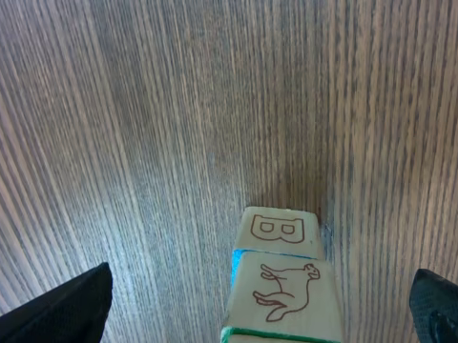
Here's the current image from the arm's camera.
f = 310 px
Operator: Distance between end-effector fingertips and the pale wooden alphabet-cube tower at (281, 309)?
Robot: 0.7 inches
